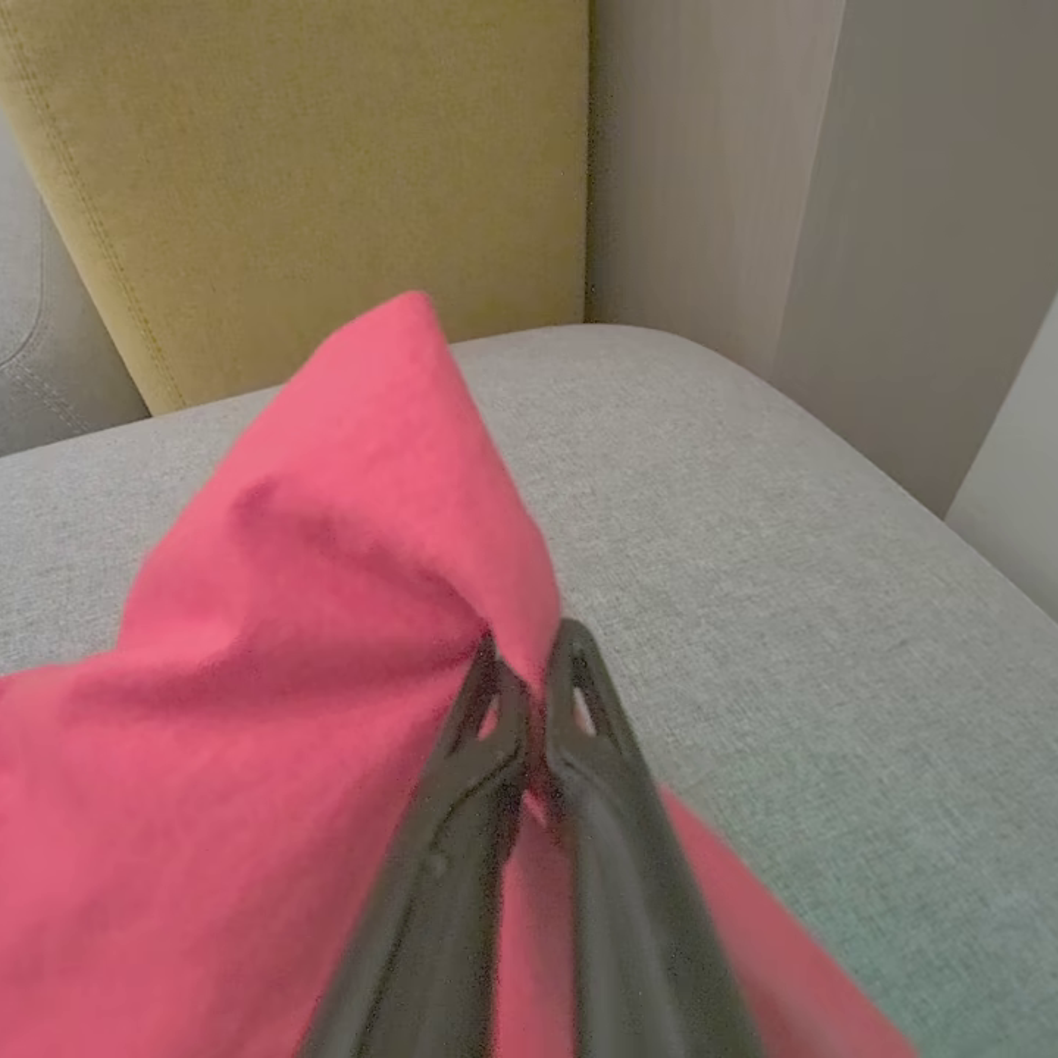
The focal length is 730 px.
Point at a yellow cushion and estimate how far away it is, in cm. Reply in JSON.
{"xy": [307, 156], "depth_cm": 36.4}
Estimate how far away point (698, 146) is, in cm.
38.7
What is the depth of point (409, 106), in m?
0.366
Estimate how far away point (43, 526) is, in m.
0.269
